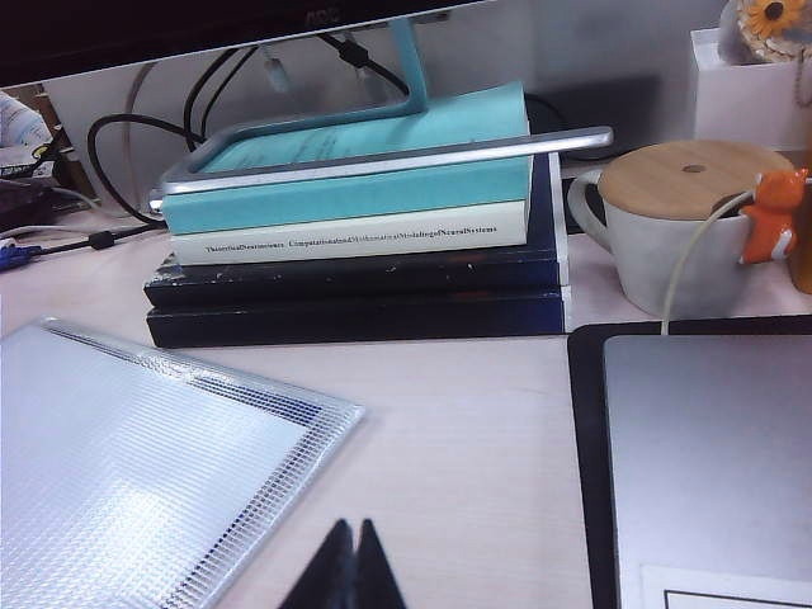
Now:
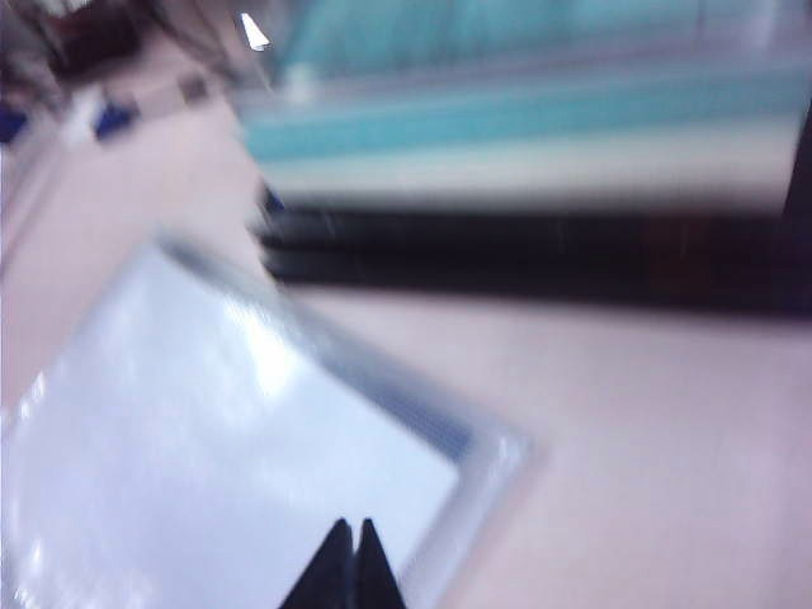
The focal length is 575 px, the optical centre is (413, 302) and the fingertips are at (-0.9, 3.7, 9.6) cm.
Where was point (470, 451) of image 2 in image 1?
[318, 418]
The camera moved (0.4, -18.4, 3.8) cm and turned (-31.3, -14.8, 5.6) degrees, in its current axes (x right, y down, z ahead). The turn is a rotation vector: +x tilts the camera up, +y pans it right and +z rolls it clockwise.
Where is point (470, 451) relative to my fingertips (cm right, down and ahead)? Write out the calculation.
Match in image 1: (318, 418)
Lens distortion: small
Without the rotation = (318, 418) rotated by (31.3, 14.8, -5.6) degrees = (466, 94)
Parallax in y = 94 - 451 = -357 px
Pixels from centre = 94 - 302 = -208 px
Depth = (focal length * move down - pixels from centre * move ahead) / parallax = (575 * (-18.4) - (-208) * 3.8) / (-357) = (-10580 - (-790.4)) / (-357) = -9789.6 / (-357) = 27.4 cm
Right of the camera = (x - centre x) * depth / focal length = (470 - 413) * 27.4 / 575 = 2.7 cm
Down from the camera = (y - centre y) * depth / focal length = (451 - 302) * 27.4 / 575 = 7.1 cm
Offset = (right, down, depth) - fingertips = (2.7, 7.1, 27.4) - (-0.9, 3.7, 9.6) = (3.6, 3.4, 17.8) cm
Between the fingers? no
